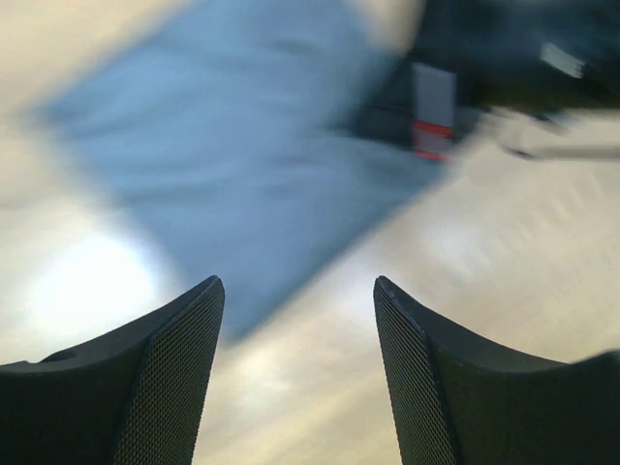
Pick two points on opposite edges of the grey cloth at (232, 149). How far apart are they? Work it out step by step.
True size ≈ 22.5 cm
Endpoints: (142, 224), (367, 39)
Size in the image = √((367 − 142)² + (224 − 39)²) = 291 px
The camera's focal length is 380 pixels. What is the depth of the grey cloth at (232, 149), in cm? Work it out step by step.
Depth = focal length × true size / size in the image = 380 × 22.5 / 291 = 29.4 cm
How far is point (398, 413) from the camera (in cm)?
11.1
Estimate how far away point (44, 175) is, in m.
0.261
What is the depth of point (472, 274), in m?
0.320
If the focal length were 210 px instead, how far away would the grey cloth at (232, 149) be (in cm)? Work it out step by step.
Depth = focal length × true size / size in the image = 210 × 22.5 / 291 = 16.2 cm
